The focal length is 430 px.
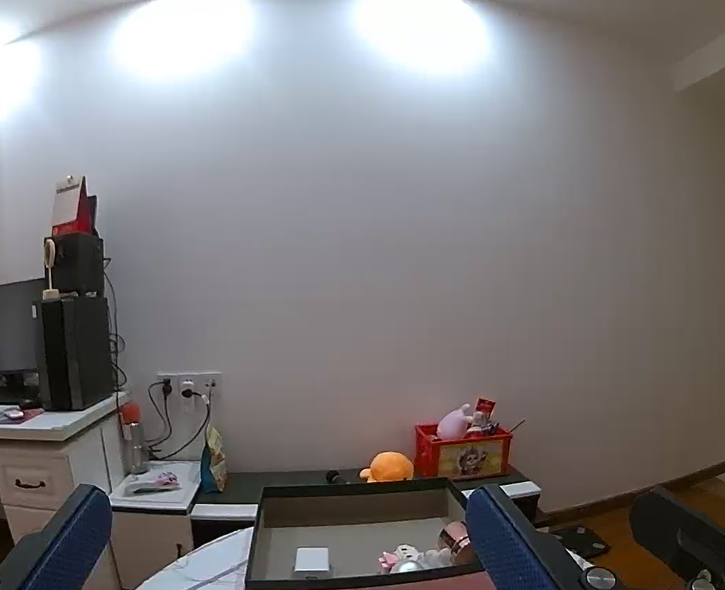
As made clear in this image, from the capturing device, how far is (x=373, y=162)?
5.336ft

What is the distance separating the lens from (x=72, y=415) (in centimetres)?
103.1

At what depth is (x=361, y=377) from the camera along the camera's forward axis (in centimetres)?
157.5

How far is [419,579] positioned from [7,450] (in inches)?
46.26

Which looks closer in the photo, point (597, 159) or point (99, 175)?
point (99, 175)

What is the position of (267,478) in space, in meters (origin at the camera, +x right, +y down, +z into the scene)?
(-0.336, 0.664, 1.431)

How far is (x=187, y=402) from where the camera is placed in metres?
1.440

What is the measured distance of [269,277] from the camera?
153.5 cm

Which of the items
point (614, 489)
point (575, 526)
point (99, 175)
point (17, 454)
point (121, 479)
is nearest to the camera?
point (17, 454)

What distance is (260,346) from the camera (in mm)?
1517

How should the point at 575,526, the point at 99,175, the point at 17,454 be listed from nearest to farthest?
1. the point at 17,454
2. the point at 99,175
3. the point at 575,526

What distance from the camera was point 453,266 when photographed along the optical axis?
5.447 ft

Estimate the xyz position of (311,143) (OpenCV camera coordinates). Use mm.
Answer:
(-179, -590, 1588)

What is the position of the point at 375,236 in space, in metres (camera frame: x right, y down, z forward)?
(0.050, -0.219, 1.610)

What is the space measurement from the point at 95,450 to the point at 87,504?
1.317m

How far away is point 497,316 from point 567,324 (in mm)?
371

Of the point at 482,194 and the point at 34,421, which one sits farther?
the point at 482,194

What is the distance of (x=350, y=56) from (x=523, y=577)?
1903 millimetres

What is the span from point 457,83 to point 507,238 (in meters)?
0.712

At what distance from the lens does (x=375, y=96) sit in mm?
1645

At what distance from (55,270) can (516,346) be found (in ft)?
5.701

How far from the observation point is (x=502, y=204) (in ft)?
5.622

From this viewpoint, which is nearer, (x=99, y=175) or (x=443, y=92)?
(x=99, y=175)
